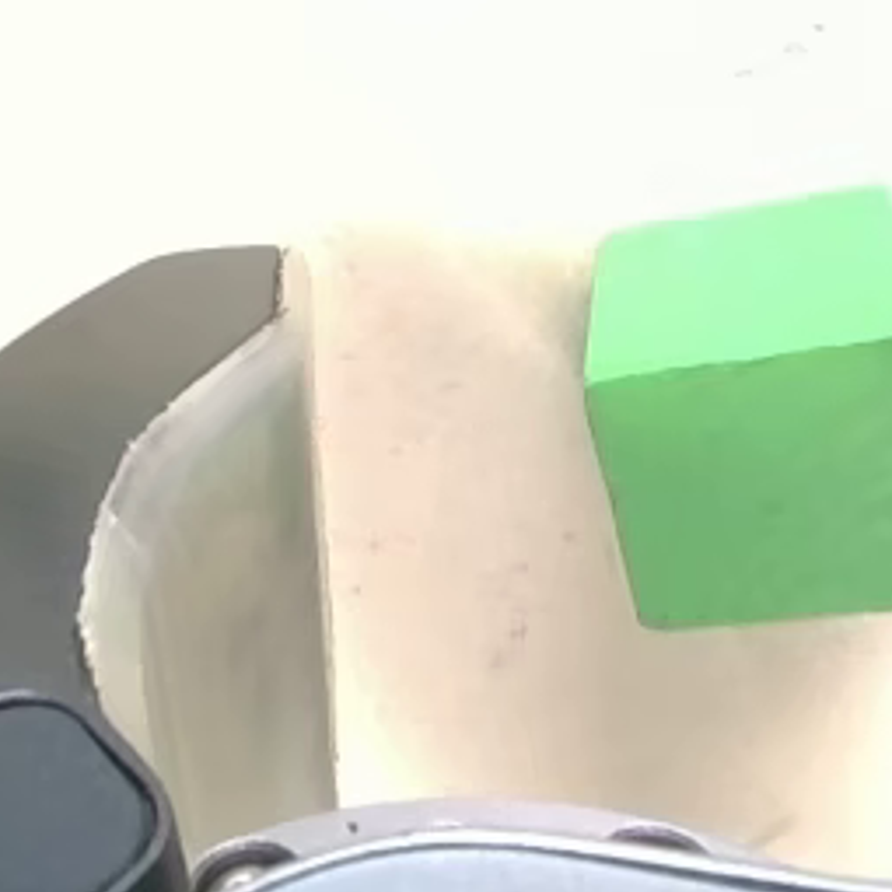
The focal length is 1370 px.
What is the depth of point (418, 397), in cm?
21.7
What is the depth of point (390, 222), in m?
0.20
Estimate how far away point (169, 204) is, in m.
0.21
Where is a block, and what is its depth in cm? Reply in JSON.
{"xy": [767, 407], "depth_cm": 15.7}
